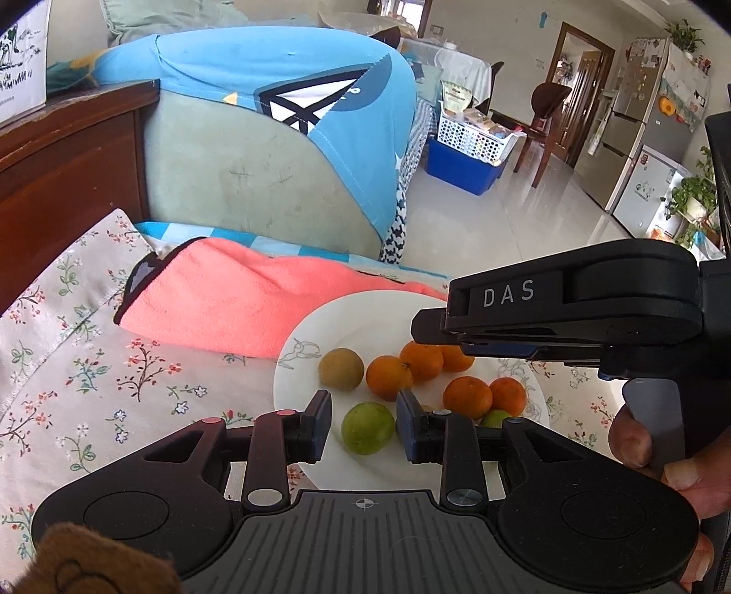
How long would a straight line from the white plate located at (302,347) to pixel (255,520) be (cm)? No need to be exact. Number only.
19
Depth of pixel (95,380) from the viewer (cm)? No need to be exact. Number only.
19
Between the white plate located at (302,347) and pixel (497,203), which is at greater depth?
pixel (497,203)
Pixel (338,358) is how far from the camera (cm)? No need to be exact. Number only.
22
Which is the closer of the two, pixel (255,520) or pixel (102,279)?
pixel (255,520)
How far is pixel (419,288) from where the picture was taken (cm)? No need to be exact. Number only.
32
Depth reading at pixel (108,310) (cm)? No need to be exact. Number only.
25
